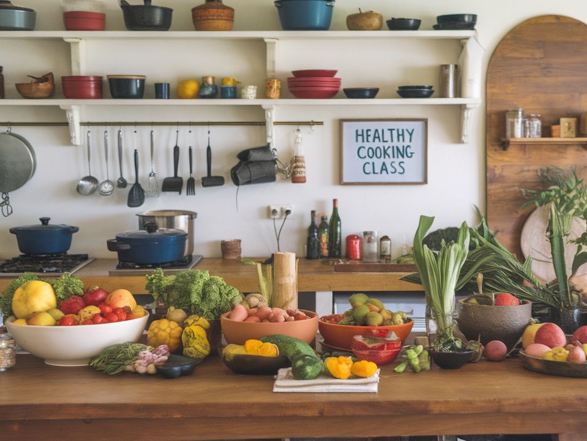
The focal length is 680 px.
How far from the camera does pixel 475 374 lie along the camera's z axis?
5.55 ft

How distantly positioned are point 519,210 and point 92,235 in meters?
2.55

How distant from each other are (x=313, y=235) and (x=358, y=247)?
0.27 metres

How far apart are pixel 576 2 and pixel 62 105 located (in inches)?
118

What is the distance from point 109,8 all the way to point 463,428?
11.1ft

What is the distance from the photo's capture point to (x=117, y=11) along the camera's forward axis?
4.05m

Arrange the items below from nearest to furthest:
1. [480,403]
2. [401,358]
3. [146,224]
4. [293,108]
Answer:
[480,403]
[401,358]
[146,224]
[293,108]

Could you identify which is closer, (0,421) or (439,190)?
(0,421)

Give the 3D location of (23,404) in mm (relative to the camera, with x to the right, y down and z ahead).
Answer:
(-585, 399, 1507)

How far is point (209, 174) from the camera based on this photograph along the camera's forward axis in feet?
13.3

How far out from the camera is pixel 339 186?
4.09 m

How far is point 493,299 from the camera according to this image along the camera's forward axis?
1.90 m

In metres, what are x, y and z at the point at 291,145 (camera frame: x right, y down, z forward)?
(-0.01, -0.44, 4.07)

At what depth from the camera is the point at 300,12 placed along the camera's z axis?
3.76 metres

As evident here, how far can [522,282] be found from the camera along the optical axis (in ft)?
6.92

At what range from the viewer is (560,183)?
3887 millimetres

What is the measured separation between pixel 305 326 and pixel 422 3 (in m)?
2.75

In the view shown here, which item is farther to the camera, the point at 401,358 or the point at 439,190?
the point at 439,190

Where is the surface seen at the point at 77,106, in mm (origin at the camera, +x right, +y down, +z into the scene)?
(-1235, -649, 3962)

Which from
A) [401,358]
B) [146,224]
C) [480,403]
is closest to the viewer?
[480,403]

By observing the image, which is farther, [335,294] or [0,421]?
[335,294]

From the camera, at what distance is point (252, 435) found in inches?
60.5

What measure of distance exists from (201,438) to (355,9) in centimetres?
305
